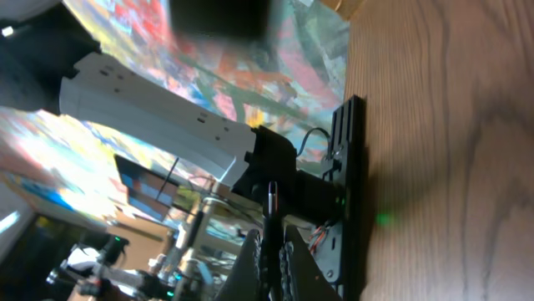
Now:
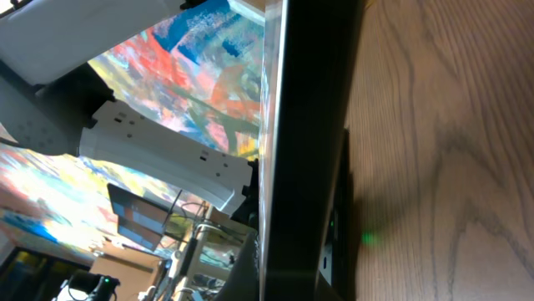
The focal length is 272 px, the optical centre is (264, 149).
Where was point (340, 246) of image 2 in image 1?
[351, 227]
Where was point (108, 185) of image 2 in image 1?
[115, 156]
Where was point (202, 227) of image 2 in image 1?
[208, 200]
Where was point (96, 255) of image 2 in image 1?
[109, 223]
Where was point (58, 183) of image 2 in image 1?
[69, 153]
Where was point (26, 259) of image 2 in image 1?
[45, 224]
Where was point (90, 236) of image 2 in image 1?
[103, 205]
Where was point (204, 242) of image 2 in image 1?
[211, 215]
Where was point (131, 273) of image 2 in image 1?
[142, 242]
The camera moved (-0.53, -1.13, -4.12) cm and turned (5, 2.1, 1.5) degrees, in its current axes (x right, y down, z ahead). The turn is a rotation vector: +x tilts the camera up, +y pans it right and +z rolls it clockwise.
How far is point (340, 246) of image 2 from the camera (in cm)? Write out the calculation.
Same point in image 1: (351, 227)
Lens distortion: small
Without the rotation = (351, 227) rotated by (-5, -2.1, -1.5) degrees = (345, 250)
Parallax in x = 345 - 340 = 5 px, too small to triangulate
Estimated depth ≈ 37.6 cm
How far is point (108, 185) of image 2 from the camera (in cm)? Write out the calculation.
Same point in image 1: (115, 156)
Lens distortion: small
Without the rotation = (115, 156) rotated by (-5, -2.1, -1.5) degrees = (101, 184)
Parallax in x = 101 - 108 = -7 px, too small to triangulate
Estimated depth ≈ 162.1 cm
